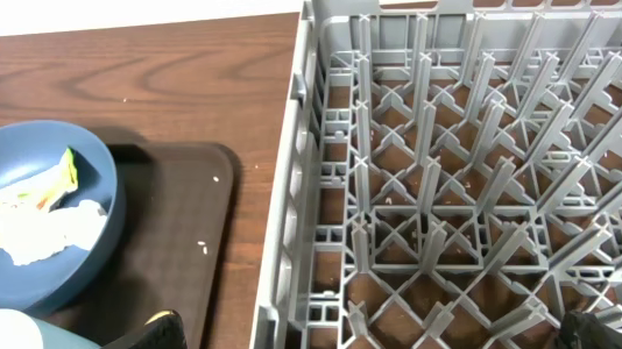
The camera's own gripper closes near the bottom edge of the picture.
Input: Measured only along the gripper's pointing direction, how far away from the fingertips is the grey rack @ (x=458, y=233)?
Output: The approach depth from the fingertips to the grey rack @ (x=458, y=233) is about 8.3 in.
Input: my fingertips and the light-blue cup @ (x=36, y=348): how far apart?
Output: The Euclidean distance from the gripper fingertips to the light-blue cup @ (x=36, y=348) is 10.2 in.
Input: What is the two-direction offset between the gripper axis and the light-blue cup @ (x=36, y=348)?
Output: Aligning the claw with the light-blue cup @ (x=36, y=348) in the gripper's own frame takes 8.2 in to the left and 4.3 in down.
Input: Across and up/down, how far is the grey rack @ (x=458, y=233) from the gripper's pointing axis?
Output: To line the gripper up with the grey rack @ (x=458, y=233) in its own frame, it should move 3.1 in to the right and 3.2 in down.
